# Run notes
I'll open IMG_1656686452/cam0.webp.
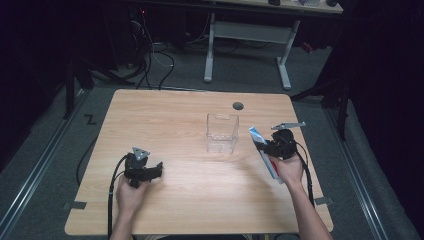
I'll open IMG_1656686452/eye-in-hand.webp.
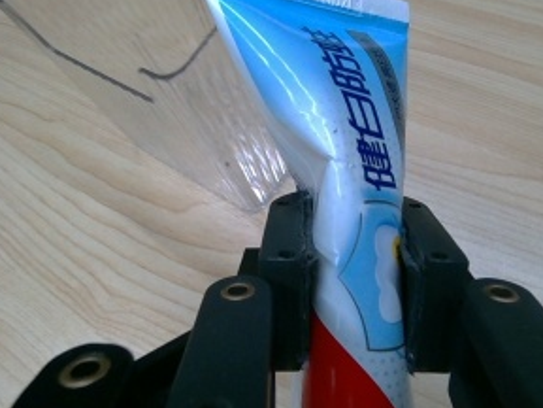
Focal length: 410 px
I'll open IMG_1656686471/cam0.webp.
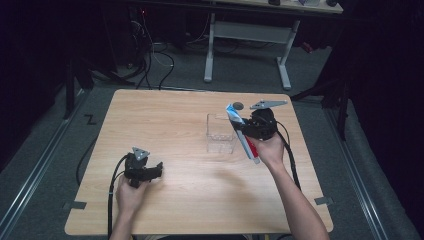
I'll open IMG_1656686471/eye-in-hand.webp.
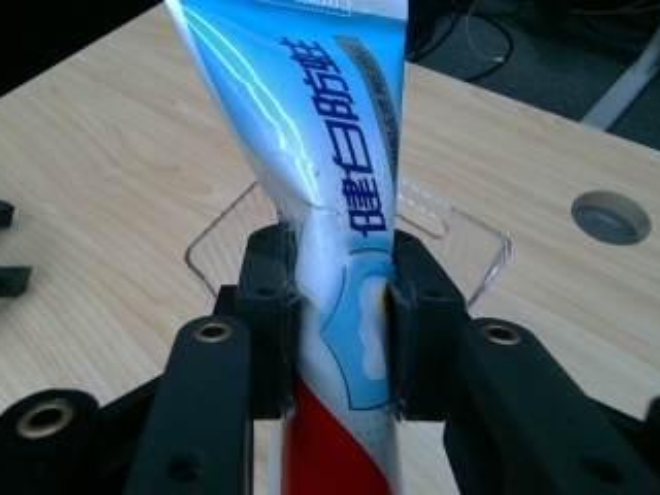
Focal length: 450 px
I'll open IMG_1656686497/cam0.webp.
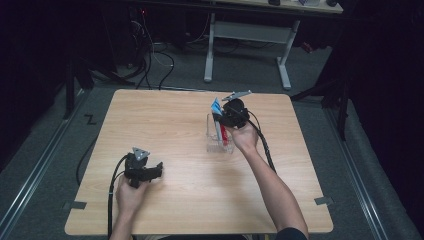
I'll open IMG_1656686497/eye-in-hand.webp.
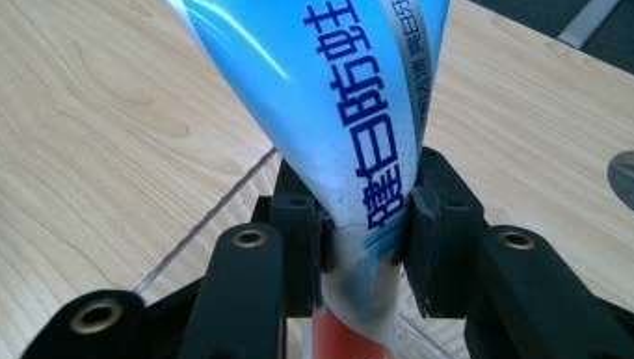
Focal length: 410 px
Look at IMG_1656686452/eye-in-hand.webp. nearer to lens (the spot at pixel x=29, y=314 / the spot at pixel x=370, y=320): spot at pixel x=370, y=320
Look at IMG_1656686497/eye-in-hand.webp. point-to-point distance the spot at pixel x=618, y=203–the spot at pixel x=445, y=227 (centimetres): 23.0
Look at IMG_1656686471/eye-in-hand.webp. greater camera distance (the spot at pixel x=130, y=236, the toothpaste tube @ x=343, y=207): spot at pixel x=130, y=236
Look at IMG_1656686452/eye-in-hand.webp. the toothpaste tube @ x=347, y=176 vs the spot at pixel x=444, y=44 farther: spot at pixel x=444, y=44
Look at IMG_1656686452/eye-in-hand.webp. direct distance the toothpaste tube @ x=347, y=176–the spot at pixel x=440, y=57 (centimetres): 20.3
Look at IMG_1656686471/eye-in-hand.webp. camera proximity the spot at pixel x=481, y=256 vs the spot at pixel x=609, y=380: spot at pixel x=481, y=256
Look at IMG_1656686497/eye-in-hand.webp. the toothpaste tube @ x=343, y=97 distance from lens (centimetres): 7.6
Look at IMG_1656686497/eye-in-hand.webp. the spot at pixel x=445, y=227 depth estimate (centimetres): 7.6
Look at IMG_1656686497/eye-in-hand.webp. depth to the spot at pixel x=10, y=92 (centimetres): 30.0
